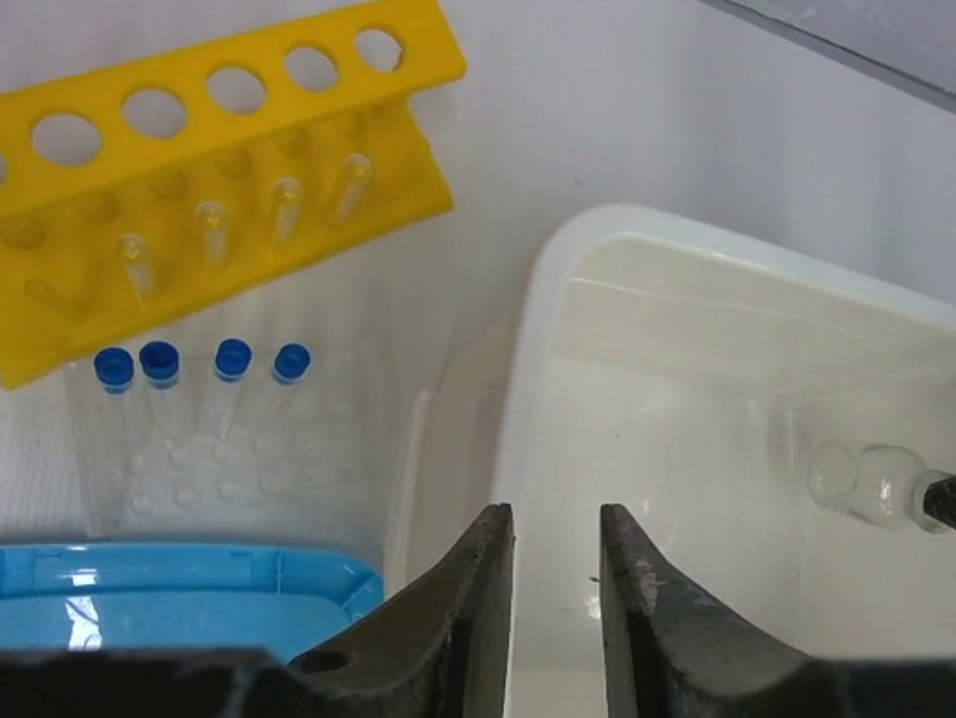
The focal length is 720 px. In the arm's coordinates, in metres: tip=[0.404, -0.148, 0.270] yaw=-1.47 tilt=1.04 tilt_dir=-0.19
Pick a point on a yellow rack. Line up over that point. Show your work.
Yellow rack: pixel (213, 145)
Going straight down, the gripper lands at: (346, 507)
Error right in the picture ~ -0.069 m
Error up in the picture ~ 0.141 m
Picture right, in the arm's axes = (cos(yaw), sin(yaw)) = (cos(-1.47), sin(-1.47)) = (0.101, -0.995)
Picture up, in the arm's axes = (-sin(yaw), cos(yaw)) = (0.995, 0.101)
Move = error right * picture right + error up * picture up = -0.069 * (0.101, -0.995) + 0.141 * (0.995, 0.101) = (0.133, 0.083) m
Target = tip + move = (0.404, -0.148) + (0.133, 0.083) = (0.537, -0.065) m
Length of the move = sqrt(0.133**2 + 0.083**2) = 0.157 m
Lined up before moving (within 0.02 m)? 0.157 >= 0.02, so no
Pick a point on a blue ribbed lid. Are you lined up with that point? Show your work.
Blue ribbed lid: pixel (233, 356)
Going straight down, the gripper lands at: (346, 507)
Error right in the picture ~ -0.058 m
Error up in the picture ~ 0.060 m
Picture right, in the arm's axes = (cos(yaw), sin(yaw)) = (cos(-1.47), sin(-1.47)) = (0.101, -0.995)
Picture up, in the arm's axes = (-sin(yaw), cos(yaw)) = (0.995, 0.101)
Move = error right * picture right + error up * picture up = -0.058 * (0.101, -0.995) + 0.060 * (0.995, 0.101) = (0.054, 0.064) m
Target = tip + move = (0.404, -0.148) + (0.054, 0.064) = (0.458, -0.084) m
Length of the move = sqrt(0.054**2 + 0.064**2) = 0.084 m
Lined up (within 0.02 m)? 0.084 >= 0.02, so no
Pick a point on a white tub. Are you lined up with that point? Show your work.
White tub: pixel (673, 369)
Going straight down, the gripper lands at: (346, 507)
Error right in the picture ~ 0.194 m
Error up in the picture ~ 0.083 m
Picture right, in the arm's axes = (cos(yaw), sin(yaw)) = (cos(-1.47), sin(-1.47)) = (0.101, -0.995)
Picture up, in the arm's axes = (-sin(yaw), cos(yaw)) = (0.995, 0.101)
Move = error right * picture right + error up * picture up = 0.194 * (0.101, -0.995) + 0.083 * (0.995, 0.101) = (0.102, -0.185) m
Target = tip + move = (0.404, -0.148) + (0.102, -0.185) = (0.506, -0.333) m
Length of the move = sqrt(0.102**2 + (-0.185)**2) = 0.211 m
Lined up (within 0.02 m)? 0.211 >= 0.02, so no
